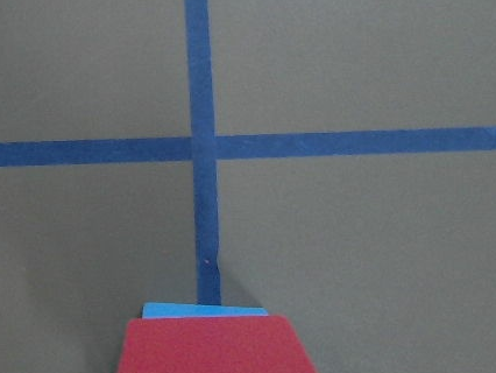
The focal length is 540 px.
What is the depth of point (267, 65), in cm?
23.1
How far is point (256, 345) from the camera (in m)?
0.152
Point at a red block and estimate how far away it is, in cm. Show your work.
Location: (246, 358)
Opposite edges: (121, 357), (309, 357)
Size in pixels = 309 − 121 = 188 px
Actual size ≈ 5.3 cm
Depth = focal length × actual size ÷ size in pixels = 540 × 5.3 ÷ 188 = 15.2 cm
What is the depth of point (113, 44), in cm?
23.0
